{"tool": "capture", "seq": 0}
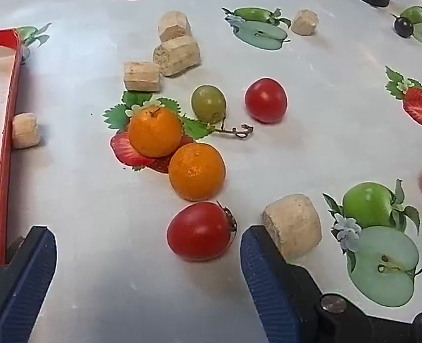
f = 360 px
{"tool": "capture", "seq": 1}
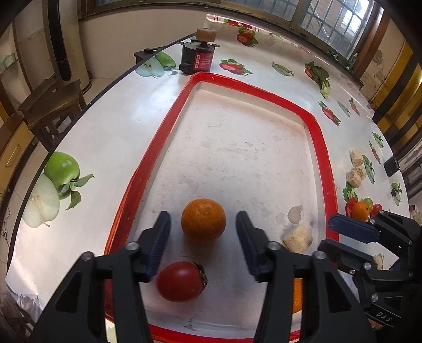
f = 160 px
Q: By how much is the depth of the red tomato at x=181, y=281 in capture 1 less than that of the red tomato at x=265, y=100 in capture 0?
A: 6.8 inches.
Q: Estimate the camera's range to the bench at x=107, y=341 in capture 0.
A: About 6.5 inches.
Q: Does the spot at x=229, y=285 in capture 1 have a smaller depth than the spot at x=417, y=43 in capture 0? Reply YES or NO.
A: YES.
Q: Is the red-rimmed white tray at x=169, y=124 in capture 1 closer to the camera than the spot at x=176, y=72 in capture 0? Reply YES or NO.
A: YES.
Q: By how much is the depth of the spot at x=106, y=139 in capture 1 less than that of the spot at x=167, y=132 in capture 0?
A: 2.8 inches.
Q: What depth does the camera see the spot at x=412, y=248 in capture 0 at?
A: About 8.6 inches.
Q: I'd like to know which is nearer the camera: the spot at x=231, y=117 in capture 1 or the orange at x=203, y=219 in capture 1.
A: The orange at x=203, y=219 in capture 1.
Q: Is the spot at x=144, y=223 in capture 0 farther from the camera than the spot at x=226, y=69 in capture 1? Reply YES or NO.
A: NO.
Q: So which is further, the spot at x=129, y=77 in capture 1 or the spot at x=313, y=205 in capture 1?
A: The spot at x=129, y=77 in capture 1.
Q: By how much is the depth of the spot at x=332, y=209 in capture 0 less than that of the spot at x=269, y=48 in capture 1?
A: 6.7 inches.
